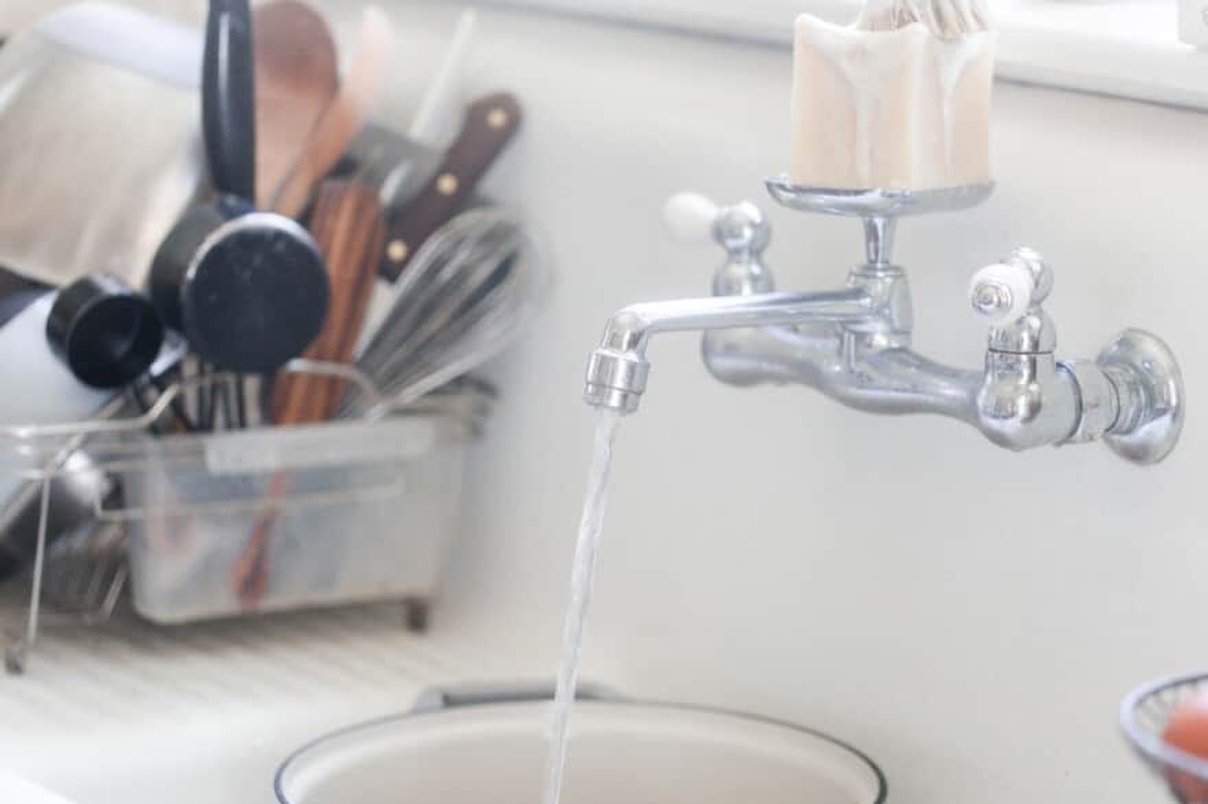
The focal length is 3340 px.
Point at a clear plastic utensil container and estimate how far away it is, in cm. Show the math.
Location: (288, 515)
Edge pixels: (128, 534), (457, 494)
Span in pixels = sqrt((457 - 128)**2 + (534 - 494)**2) = 331 px
Actual span ~ 18.2 cm
Depth = focal length * actual span / span in pixels = 3340 * 18.2 / 331 = 183.6 cm
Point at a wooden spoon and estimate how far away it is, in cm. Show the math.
Location: (337, 342)
Edge pixels: (247, 611), (365, 185)
Span in pixels = sqrt((365 - 247)**2 + (611 - 185)**2) = 442 px
Actual span ~ 24.2 cm
Depth = focal length * actual span / span in pixels = 3340 * 24.2 / 442 = 182.9 cm
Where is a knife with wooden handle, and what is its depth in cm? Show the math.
Location: (452, 179)
Edge pixels: (382, 276), (514, 98)
Span in pixels = sqrt((514 - 382)**2 + (276 - 98)**2) = 222 px
Actual span ~ 12.3 cm
Depth = focal length * actual span / span in pixels = 3340 * 12.3 / 222 = 185.1 cm
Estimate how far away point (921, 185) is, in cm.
147.1
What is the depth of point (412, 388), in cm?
184.7
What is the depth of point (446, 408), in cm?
188.3
